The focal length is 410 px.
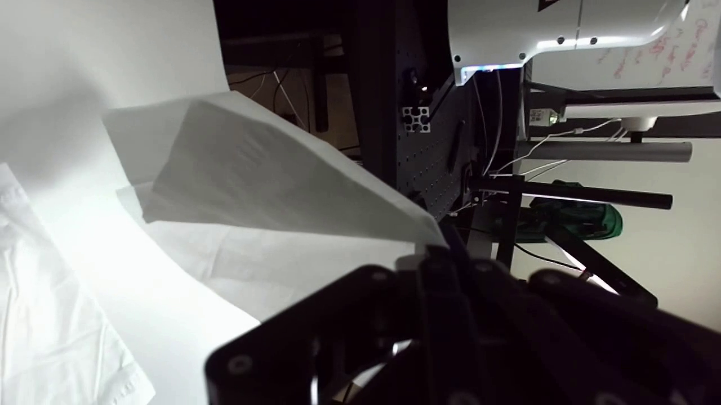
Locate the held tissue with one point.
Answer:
[271, 174]

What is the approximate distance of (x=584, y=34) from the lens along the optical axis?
47.2 centimetres

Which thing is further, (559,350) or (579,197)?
(579,197)

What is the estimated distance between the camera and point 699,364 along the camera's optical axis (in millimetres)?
90

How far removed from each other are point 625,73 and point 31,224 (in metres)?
2.461

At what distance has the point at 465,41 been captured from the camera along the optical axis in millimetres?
512

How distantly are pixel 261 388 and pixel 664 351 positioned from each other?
0.091 metres

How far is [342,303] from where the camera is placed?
106mm

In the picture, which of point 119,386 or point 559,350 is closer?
point 559,350

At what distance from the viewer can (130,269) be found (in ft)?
1.038

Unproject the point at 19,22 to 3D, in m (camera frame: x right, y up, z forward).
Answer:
(-0.197, 0.105, 0.238)

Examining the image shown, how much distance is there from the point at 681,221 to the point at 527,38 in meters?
2.363

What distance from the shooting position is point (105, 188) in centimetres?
29.2

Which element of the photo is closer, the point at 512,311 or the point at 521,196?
the point at 512,311

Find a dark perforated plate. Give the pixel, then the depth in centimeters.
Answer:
[431,162], 60.3 centimeters

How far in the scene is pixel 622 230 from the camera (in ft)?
7.840

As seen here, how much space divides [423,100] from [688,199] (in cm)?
239.1

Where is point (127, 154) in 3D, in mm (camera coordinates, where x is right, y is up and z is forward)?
(-169, 36, 297)

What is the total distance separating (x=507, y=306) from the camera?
10.1 centimetres
